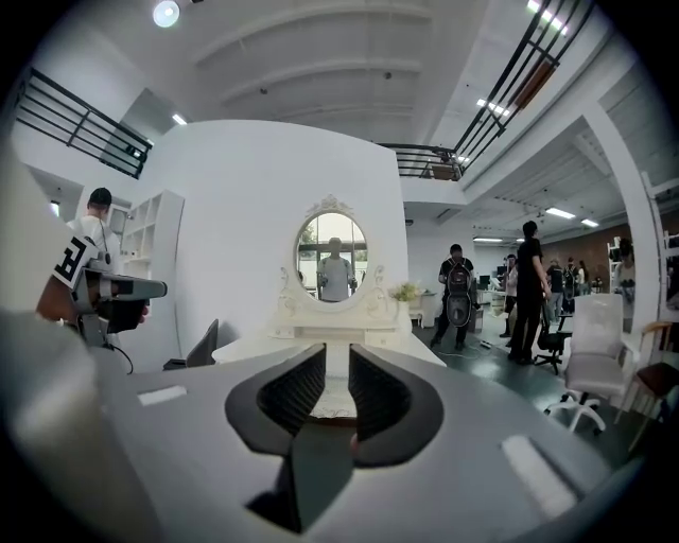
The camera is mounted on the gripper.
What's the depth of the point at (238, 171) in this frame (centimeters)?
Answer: 102.6
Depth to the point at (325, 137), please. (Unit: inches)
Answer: 40.4
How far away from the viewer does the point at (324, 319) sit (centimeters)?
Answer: 91.6
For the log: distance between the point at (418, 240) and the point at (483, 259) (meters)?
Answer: 2.134
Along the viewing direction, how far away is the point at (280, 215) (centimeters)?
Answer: 98.4
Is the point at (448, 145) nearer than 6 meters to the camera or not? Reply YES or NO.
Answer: YES
